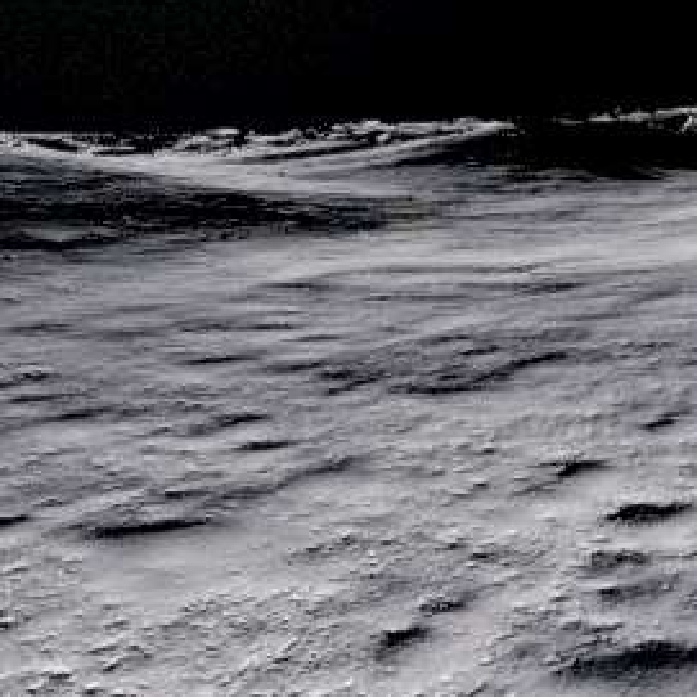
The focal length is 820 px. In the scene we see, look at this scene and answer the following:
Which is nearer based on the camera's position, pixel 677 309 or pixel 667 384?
pixel 667 384

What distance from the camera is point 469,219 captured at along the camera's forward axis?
2556cm

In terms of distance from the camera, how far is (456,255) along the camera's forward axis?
65.1 ft

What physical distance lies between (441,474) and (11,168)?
28799 millimetres

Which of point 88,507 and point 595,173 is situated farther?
point 595,173

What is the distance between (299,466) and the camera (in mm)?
7778

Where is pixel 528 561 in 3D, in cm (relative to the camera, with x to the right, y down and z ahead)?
(122, 144, 532)

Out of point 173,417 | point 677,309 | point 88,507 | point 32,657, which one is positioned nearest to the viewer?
point 32,657

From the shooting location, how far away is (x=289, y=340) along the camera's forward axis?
13180mm

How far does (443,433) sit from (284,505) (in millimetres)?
2017

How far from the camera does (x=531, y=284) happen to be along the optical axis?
16067 millimetres

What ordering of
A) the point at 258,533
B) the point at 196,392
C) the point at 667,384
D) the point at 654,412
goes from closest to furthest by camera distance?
the point at 258,533
the point at 654,412
the point at 667,384
the point at 196,392

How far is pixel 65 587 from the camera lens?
5.95 meters

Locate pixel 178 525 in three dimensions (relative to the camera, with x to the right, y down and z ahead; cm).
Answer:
(-129, 142, 677)

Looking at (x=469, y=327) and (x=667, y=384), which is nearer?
(x=667, y=384)

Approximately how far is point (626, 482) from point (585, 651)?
243 centimetres

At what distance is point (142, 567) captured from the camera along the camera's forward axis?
20.0 ft

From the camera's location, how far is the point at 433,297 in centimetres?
1561

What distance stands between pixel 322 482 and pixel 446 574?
2.19 metres

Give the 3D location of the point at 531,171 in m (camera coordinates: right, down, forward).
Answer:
(8.52, -8.07, 37.37)

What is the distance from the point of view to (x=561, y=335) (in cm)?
1173

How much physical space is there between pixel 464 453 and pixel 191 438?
3074 millimetres

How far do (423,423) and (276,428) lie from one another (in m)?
1.60
